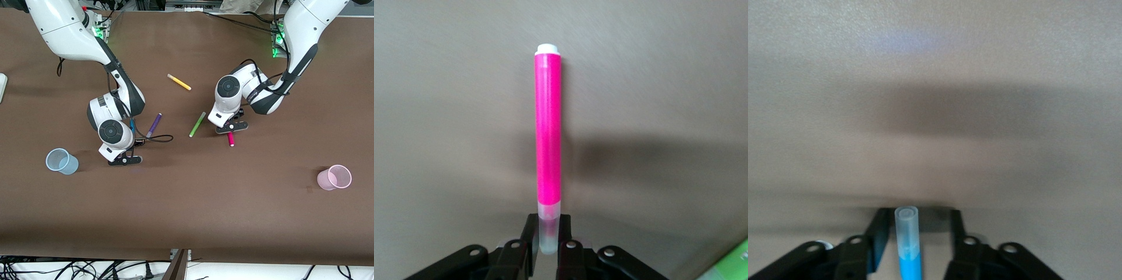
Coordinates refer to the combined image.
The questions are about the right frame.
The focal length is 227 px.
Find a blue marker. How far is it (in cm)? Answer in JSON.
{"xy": [907, 257], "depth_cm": 15.5}
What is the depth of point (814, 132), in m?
0.13
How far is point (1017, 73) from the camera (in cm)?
13.0
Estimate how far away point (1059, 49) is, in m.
0.13
